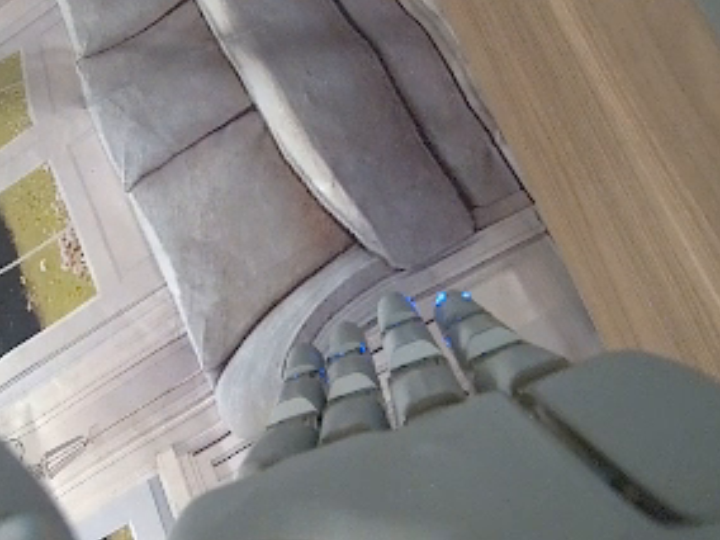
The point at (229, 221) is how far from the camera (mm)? It's roughly 520mm from the lens.
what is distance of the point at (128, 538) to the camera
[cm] 45.5cm, roughly.
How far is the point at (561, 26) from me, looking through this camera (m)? I'd estimate 0.354m.
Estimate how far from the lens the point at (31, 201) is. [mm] Maybe 543mm.
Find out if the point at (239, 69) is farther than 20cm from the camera yes
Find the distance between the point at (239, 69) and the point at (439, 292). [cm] It comes to 28.5cm.
